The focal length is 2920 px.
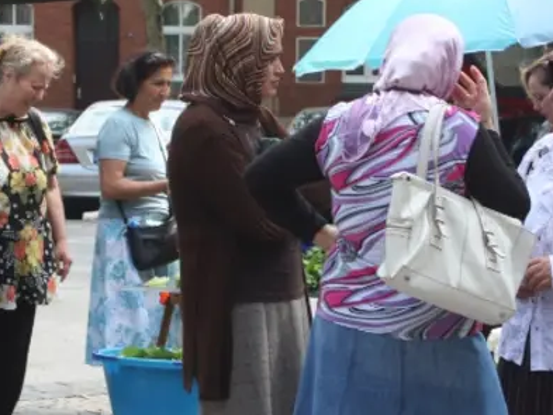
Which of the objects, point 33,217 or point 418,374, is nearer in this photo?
point 418,374

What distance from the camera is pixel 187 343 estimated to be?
897 cm

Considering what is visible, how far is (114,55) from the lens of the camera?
6135 cm

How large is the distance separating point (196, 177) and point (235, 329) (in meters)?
0.48

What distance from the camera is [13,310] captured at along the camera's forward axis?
38.6 ft

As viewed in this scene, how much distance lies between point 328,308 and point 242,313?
3.42 feet

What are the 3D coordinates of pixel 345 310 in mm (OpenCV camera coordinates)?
(182, 271, 7722)

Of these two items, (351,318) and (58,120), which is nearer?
(351,318)

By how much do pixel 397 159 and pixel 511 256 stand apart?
39 cm

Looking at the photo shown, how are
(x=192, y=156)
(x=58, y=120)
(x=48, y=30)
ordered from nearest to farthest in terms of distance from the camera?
(x=192, y=156) → (x=58, y=120) → (x=48, y=30)

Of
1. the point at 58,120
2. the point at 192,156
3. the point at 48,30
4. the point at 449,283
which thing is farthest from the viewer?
the point at 48,30

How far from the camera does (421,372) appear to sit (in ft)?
25.0

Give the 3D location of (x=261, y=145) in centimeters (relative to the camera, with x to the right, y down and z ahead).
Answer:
(-5, -19, 899)

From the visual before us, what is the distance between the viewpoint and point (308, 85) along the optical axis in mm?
60956

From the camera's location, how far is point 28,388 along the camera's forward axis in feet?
54.0

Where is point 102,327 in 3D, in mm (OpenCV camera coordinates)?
(-782, 536, 13085)

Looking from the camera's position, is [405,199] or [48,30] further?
[48,30]

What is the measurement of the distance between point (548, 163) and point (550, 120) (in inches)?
6.7

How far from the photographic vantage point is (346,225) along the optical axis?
7.70 m

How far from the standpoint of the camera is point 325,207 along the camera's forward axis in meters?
8.79

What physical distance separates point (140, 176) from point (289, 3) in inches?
1928

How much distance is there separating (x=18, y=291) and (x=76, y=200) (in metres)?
29.4

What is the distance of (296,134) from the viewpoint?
7909 mm
